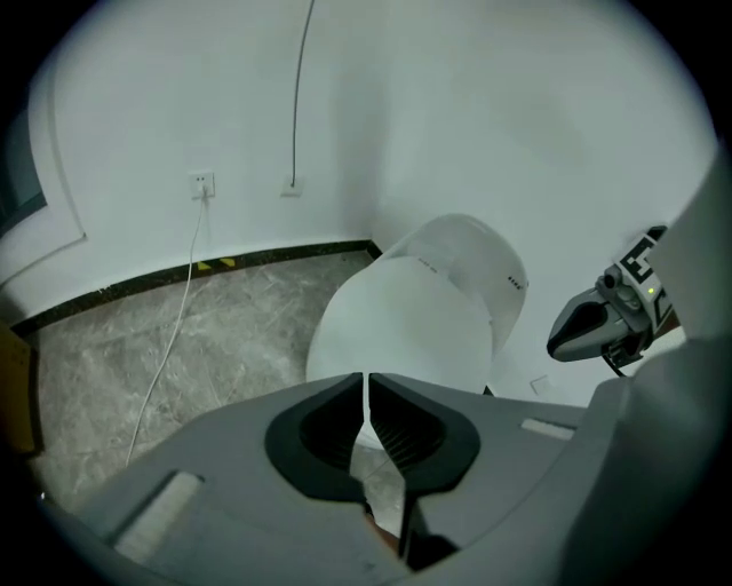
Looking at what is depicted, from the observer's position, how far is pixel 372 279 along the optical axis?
372 millimetres

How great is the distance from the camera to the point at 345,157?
0.637m

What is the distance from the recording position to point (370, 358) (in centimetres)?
27.0

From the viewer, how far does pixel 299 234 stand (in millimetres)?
829

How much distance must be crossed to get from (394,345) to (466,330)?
210 mm

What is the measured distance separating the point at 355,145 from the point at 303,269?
65.5 centimetres

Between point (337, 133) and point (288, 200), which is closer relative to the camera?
point (337, 133)

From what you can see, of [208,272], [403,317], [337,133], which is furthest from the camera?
[208,272]

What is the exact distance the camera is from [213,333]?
0.523 meters

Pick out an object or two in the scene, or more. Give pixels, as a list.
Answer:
- wall socket (201, 184)

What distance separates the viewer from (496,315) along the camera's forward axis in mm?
436

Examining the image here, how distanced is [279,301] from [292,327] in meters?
0.145

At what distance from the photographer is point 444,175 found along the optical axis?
707 millimetres

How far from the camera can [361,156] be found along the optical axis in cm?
66.9

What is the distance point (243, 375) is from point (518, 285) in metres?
0.923

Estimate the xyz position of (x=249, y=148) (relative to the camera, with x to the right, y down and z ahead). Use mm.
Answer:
(-394, -482, 412)

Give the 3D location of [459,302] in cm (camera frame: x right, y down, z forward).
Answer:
(24.7, 3.1, 43.0)

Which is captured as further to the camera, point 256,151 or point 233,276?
point 233,276
